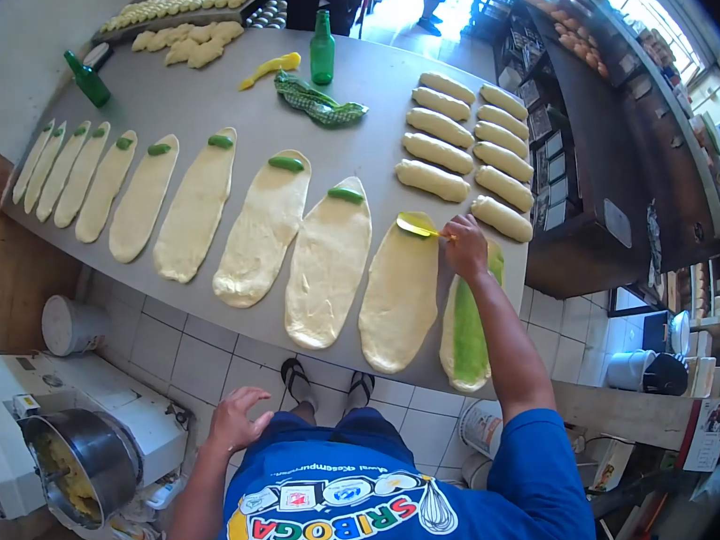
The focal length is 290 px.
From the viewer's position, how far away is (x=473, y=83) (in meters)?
0.71

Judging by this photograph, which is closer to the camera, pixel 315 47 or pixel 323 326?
pixel 323 326

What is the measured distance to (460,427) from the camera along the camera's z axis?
4.355 feet

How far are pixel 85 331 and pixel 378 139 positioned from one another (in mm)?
1988

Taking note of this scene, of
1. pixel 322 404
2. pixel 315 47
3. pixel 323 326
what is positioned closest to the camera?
pixel 323 326

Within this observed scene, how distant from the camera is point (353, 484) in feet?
0.85

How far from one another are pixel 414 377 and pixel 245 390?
12.50 inches

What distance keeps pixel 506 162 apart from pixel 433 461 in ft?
4.99

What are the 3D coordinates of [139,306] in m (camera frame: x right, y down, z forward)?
(-1.295, 0.208, 1.326)

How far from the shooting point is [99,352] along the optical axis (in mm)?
1211

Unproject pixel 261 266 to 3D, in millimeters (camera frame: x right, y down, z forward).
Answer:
(-184, -7, 522)

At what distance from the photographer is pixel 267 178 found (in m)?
0.56

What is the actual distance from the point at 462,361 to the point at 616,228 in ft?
2.85

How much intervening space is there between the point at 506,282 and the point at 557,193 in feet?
2.99

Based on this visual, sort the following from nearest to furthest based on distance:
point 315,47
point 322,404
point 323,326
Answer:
point 323,326 < point 315,47 < point 322,404

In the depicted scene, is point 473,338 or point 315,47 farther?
point 315,47

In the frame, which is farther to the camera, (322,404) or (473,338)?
(322,404)

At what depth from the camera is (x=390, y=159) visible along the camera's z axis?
62.0 cm

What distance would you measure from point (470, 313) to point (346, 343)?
25.8 cm

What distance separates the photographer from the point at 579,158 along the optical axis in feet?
2.92

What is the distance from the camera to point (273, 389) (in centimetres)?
128.7

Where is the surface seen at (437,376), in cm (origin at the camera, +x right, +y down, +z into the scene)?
(15.8, 21.3, 53.8)

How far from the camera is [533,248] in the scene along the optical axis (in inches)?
49.11
